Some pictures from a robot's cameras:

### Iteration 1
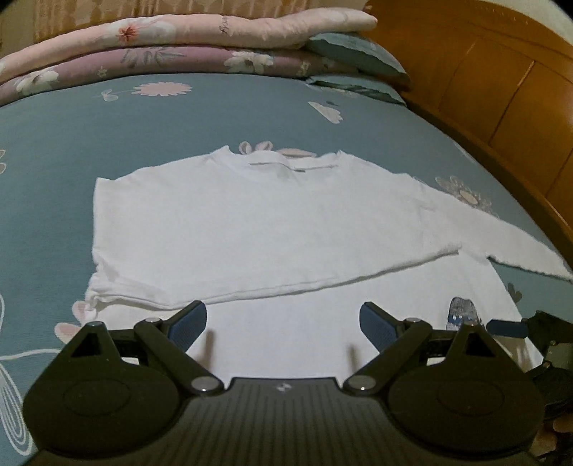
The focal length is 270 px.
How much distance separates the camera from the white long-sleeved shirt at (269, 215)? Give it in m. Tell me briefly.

Roughly 0.268 metres.


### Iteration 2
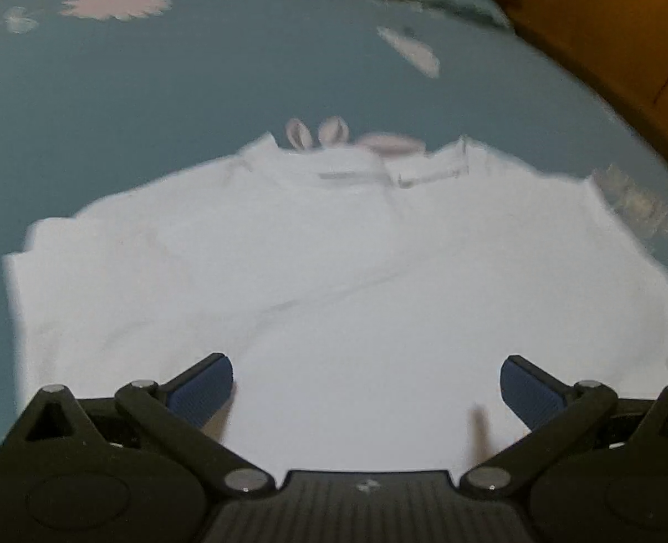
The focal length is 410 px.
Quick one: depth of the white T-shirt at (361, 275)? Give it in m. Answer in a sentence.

It's roughly 0.224 metres from the lens.

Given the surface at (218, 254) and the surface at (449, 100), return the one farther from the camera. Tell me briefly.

The surface at (449, 100).


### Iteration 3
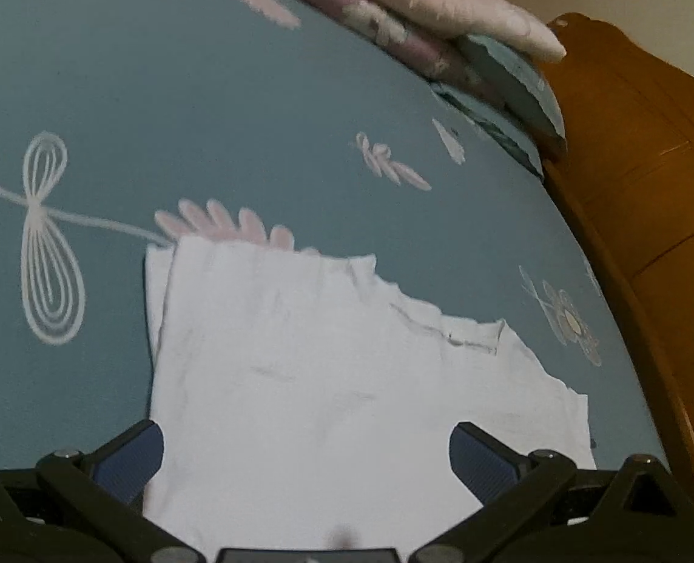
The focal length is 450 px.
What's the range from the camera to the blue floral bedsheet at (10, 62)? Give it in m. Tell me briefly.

Around 0.232 metres.


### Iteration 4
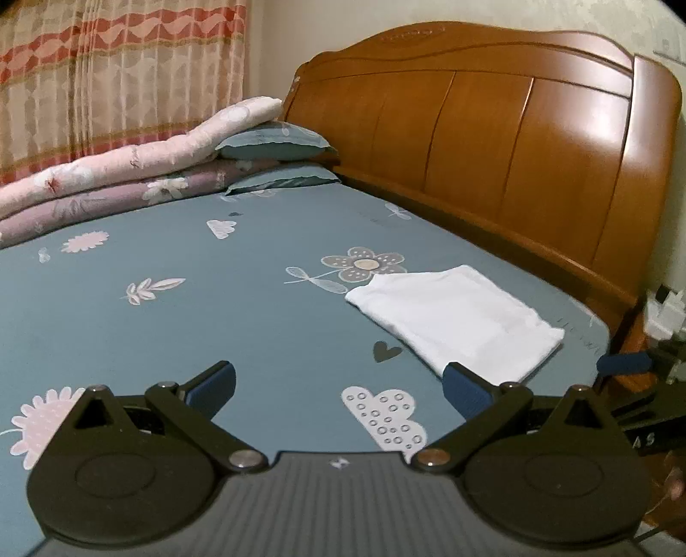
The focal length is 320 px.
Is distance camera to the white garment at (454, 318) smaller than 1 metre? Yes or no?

yes

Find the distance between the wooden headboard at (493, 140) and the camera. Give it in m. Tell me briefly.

0.653 metres from the camera.

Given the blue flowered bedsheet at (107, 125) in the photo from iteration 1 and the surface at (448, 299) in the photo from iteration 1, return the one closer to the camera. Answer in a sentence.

The surface at (448, 299) in the photo from iteration 1 sits closer.

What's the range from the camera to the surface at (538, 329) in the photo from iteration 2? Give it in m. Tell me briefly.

Roughly 0.230 metres from the viewpoint.

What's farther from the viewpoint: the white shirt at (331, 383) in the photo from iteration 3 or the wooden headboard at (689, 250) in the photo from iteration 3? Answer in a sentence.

The wooden headboard, it's more distant.

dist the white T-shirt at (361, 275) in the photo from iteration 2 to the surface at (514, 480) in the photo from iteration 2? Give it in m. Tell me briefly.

Approximately 0.169 metres.

